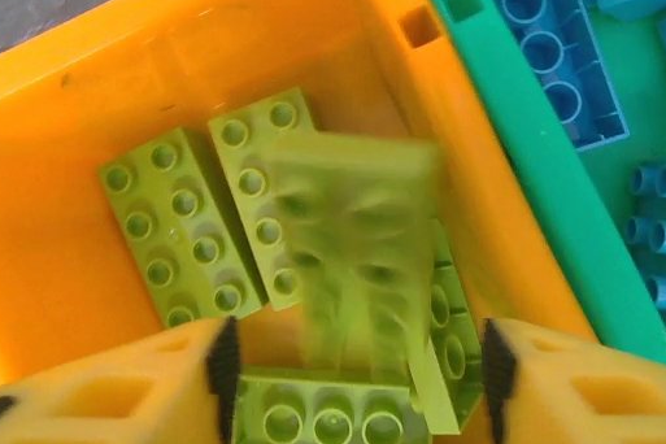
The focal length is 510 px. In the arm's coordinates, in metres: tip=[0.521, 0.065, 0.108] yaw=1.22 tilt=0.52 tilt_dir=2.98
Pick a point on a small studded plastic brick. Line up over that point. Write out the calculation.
Small studded plastic brick: at (355, 234)
Where the gripper would land: (376, 298)
Error right in the image ~ -0.004 m
Error up in the image ~ 0.018 m
Image right, in the arm's axes = (cos(yaw), sin(yaw)) = (cos(1.22), sin(1.22)) = (0.344, 0.939)
Image up, in the arm's axes = (-sin(yaw), cos(yaw)) = (-0.939, 0.344)
Move = error right * image right + error up * image up = -0.004 * (0.344, 0.939) + 0.018 * (-0.939, 0.344) = (-0.018, 0.002) m
Goal = tip + move = (0.521, 0.065) + (-0.018, 0.002) = (0.503, 0.067) m
Distance to move = sqrt((-0.018)**2 + 0.002**2) = 0.018 m
Lined up already (within 0.02 m)? 0.018 < 0.02, so yes
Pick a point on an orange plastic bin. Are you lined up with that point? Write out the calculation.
Orange plastic bin: at (160, 26)
Where the gripper would land: (376, 298)
Error right in the image ~ -0.044 m
Error up in the image ~ 0.063 m
Image right, in the arm's axes = (cos(yaw), sin(yaw)) = (cos(1.22), sin(1.22)) = (0.344, 0.939)
Image up, in the arm's axes = (-sin(yaw), cos(yaw)) = (-0.939, 0.344)
Move = error right * image right + error up * image up = -0.044 * (0.344, 0.939) + 0.063 * (-0.939, 0.344) = (-0.074, -0.020) m
Goal = tip + move = (0.521, 0.065) + (-0.074, -0.020) = (0.447, 0.045) m
Distance to move = sqrt((-0.074)**2 + (-0.020)**2) = 0.077 m
Lined up (within 0.02 m)? 0.077 >= 0.02, so no
